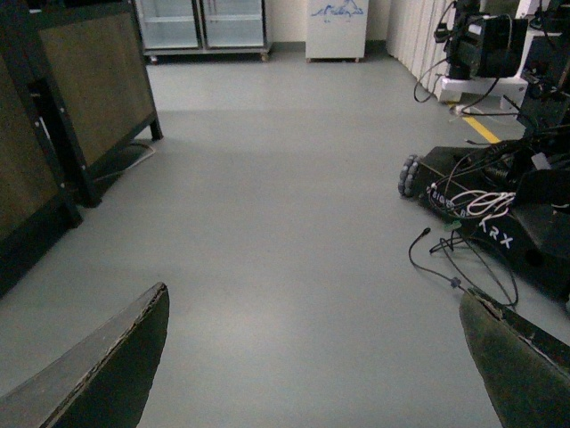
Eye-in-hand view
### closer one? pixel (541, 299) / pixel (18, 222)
Pixel (541, 299)

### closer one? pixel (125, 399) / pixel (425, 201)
Pixel (125, 399)

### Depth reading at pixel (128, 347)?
3.0 inches

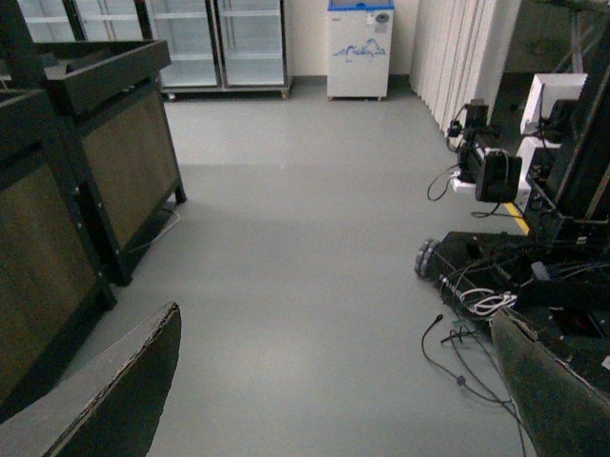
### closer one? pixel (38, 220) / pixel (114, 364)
Pixel (114, 364)

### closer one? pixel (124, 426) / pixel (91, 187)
Pixel (124, 426)

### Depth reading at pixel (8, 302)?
35.5 inches

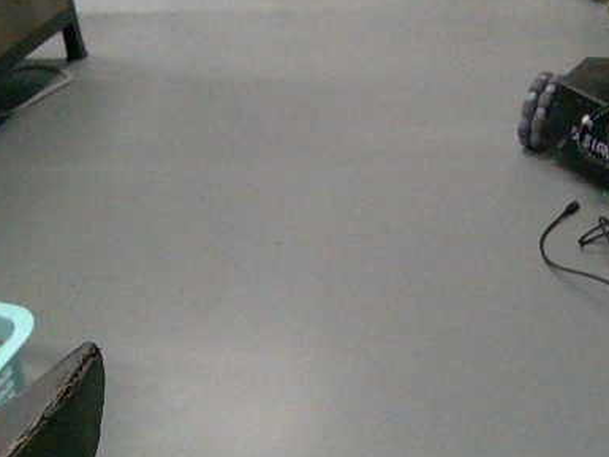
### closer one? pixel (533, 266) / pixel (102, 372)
Pixel (102, 372)

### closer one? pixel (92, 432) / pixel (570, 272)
Pixel (92, 432)

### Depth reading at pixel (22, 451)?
3.0 inches

